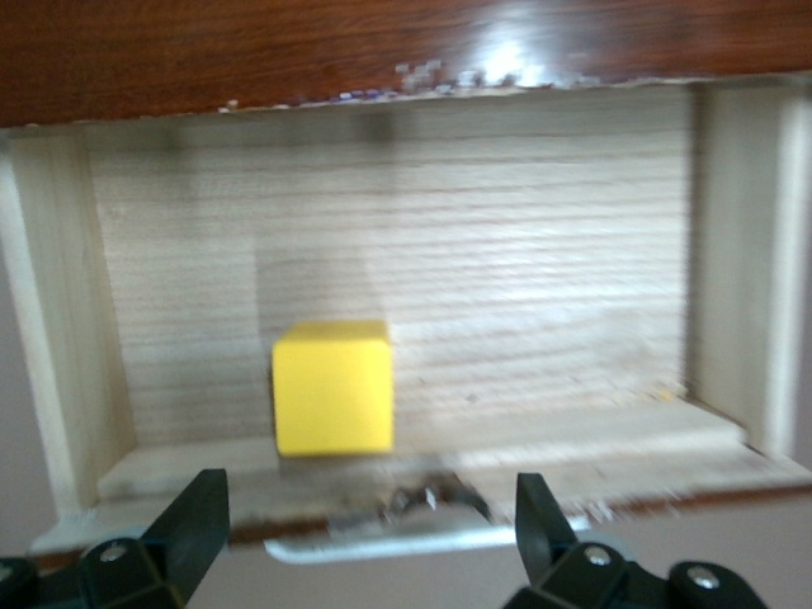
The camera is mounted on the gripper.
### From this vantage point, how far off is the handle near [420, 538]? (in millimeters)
I'd say 222 mm.

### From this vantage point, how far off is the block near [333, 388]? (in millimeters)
I'd say 208 mm.

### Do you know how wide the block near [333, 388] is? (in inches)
That'd be about 2.0 in.

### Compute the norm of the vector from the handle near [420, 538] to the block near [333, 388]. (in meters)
My estimate is 0.081 m.

